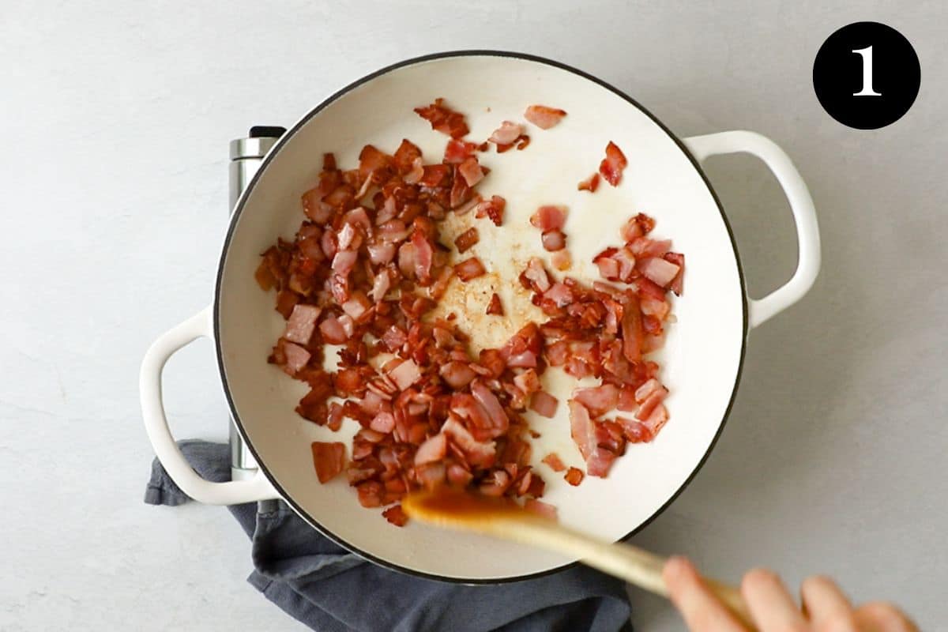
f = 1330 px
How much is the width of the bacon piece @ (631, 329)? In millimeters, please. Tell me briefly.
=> About 11 millimetres across.
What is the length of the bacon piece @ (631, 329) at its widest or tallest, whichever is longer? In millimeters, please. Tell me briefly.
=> It's 38 millimetres long.
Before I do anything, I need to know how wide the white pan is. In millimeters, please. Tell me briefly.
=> About 301 millimetres, judging by the image.
